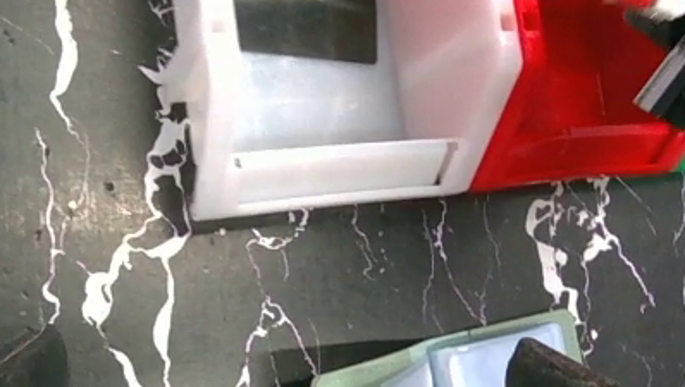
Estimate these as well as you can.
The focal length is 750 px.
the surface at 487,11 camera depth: 28.8 cm.
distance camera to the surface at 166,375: 29.1 cm.
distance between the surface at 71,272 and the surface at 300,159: 10.0 cm.
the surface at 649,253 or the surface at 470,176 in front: The surface at 470,176.
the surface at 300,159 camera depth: 28.0 cm.
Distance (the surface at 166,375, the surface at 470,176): 15.1 cm.
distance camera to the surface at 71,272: 28.3 cm.
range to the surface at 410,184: 31.3 cm.
